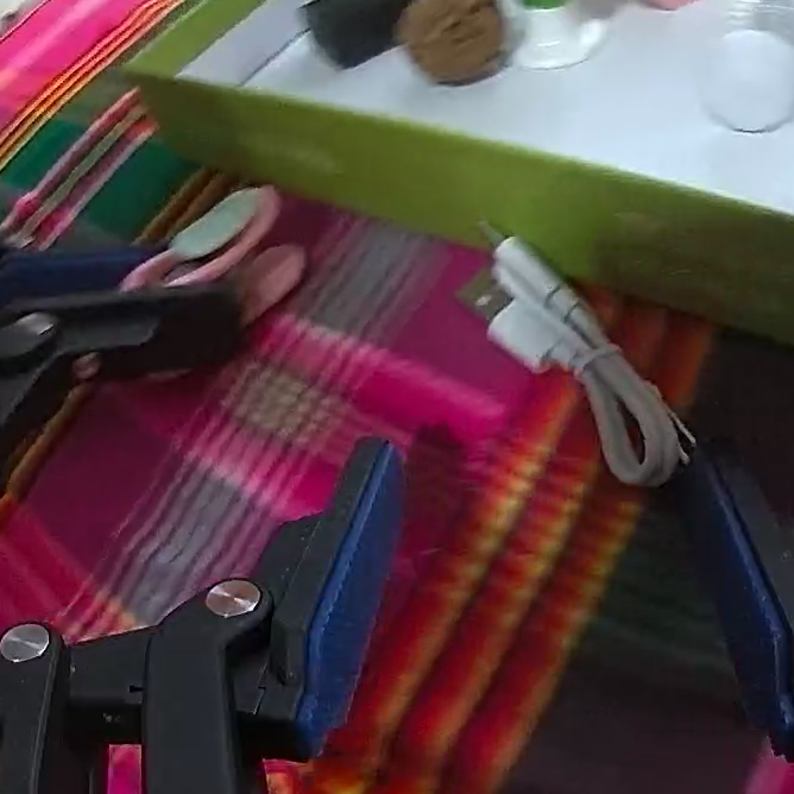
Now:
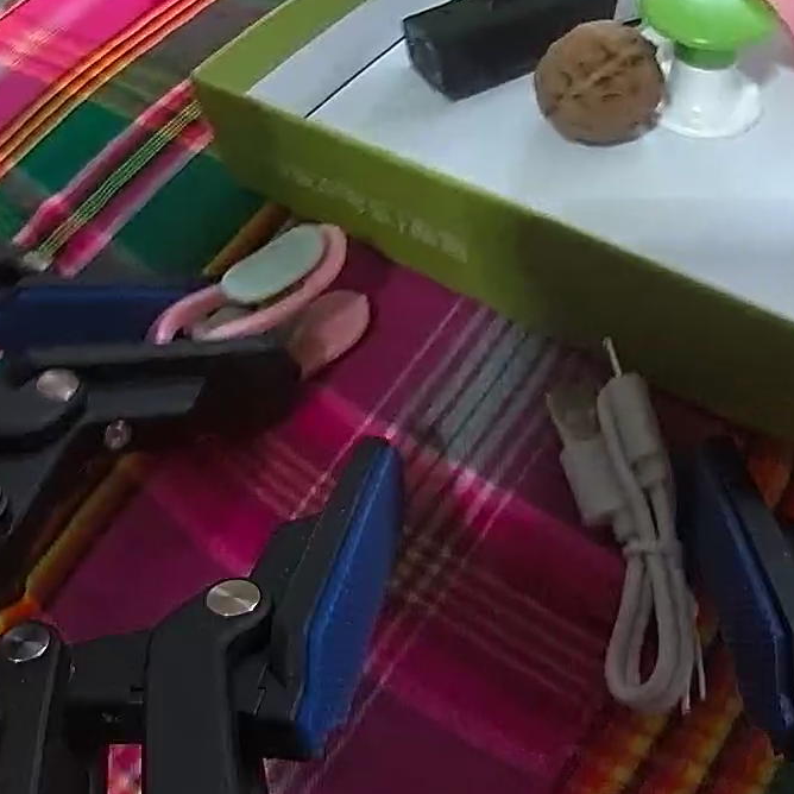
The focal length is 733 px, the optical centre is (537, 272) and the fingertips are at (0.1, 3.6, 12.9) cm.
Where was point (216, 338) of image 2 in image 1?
[171, 286]
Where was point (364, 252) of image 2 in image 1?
[291, 204]
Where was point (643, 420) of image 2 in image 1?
[536, 267]
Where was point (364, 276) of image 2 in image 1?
[297, 231]
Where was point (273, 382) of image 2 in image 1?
[222, 326]
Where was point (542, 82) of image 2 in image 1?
[404, 37]
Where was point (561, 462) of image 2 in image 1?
[489, 336]
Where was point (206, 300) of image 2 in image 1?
[162, 262]
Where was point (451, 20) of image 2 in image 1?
[339, 3]
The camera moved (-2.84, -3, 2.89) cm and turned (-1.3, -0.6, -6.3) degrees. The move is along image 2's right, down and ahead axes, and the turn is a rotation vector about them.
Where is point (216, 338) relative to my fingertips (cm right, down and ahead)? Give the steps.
Match in image 1: (171, 286)
Lens distortion: too large to triangulate
Estimated depth: about 12.5 cm
Right of the camera: about -5.9 cm
Down from the camera: about 1.2 cm
From the fingertips = (right, down, depth) - fingertips = (-5.9, 1.2, 12.5) - (0.1, 3.6, 12.9) = (-6.0, -2.4, -0.4) cm
Is that point where the fingertips would close? no
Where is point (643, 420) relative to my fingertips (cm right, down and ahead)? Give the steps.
Match in image 1: (536, 267)
Lens distortion: small
Without the rotation = (536, 267) rotated by (1.3, 0.6, 6.3) degrees = (545, 251)
Disparity in y = 251 - 420 = -169 px
Pixels from centre = 251 - 272 = -21 px
Depth = (focal length * move down - pixels from centre * move ahead) / disparity = (733 * (-3) - (-21) * 2.89) / (-169) = (-2199 - (-60.69)) / (-169) = -2138.31 / (-169) = 12.7 cm
Right of the camera = (x - centre x) * depth / focal length = (643 - 537) * 12.7 / 733 = 1.8 cm
Down from the camera = (y - centre y) * depth / focal length = (420 - 272) * 12.7 / 733 = 2.6 cm
From the fingertips = (right, down, depth) - fingertips = (1.8, 2.6, 12.7) - (0.1, 3.6, 12.9) = (1.7, -1.0, -0.2) cm
Is that point where the fingertips would close? maybe
